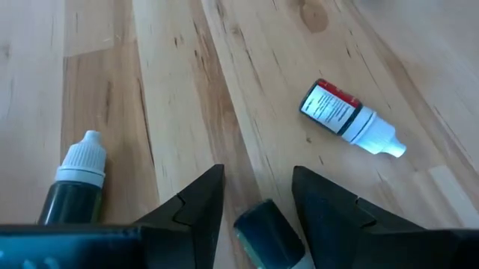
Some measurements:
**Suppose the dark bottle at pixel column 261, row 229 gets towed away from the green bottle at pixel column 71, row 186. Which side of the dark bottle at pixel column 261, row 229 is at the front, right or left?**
Right.

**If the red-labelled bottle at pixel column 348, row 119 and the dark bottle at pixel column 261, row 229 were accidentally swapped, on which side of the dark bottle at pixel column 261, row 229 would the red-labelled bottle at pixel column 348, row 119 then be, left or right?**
Left.

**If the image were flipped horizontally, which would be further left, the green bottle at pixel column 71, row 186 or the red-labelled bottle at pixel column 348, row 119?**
The red-labelled bottle.

